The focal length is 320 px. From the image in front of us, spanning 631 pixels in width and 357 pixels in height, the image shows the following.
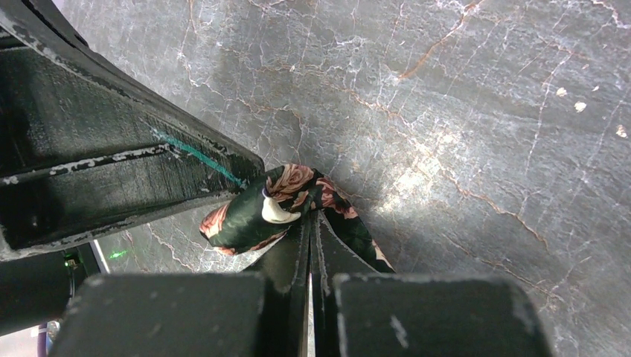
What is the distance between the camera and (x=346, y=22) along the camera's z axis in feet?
0.495

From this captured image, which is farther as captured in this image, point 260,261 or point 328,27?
point 328,27

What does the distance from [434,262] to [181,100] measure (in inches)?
7.34

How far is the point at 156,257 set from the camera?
9.16 inches

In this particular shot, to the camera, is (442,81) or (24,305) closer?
(442,81)

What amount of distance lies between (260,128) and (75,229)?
0.101m

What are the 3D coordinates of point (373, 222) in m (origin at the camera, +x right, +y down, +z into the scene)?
(0.027, 0.019, 0.143)

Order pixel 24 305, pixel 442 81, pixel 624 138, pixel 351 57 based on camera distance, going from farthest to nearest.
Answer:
pixel 24 305 → pixel 351 57 → pixel 442 81 → pixel 624 138

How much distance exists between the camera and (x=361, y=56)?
0.481 ft

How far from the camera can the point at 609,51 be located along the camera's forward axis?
0.101 metres

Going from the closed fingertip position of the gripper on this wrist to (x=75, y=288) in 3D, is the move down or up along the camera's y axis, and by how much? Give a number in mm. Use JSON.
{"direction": "down", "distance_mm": 74}

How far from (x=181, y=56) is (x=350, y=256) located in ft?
0.636

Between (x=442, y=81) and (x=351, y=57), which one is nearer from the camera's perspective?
(x=442, y=81)

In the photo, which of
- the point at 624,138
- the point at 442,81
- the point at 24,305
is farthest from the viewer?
the point at 24,305

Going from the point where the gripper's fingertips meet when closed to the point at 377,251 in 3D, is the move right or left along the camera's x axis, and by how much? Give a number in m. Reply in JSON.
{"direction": "right", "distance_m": 0.028}

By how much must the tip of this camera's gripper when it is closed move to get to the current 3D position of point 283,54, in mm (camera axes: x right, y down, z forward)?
(-15, -83, 22)

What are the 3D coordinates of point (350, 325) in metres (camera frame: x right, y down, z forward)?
(0.003, 0.014, 0.030)

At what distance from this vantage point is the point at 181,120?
0.109m

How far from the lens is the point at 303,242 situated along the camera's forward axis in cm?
10.1

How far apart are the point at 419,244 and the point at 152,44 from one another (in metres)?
0.233

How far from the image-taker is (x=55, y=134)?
0.100 m

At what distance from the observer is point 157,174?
0.111m

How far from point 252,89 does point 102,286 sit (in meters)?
0.163

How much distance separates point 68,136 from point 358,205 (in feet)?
0.366

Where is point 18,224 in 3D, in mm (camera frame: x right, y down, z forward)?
(-88, 13, 95)

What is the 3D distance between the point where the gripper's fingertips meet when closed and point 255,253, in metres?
0.051

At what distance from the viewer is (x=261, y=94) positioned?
0.179 metres
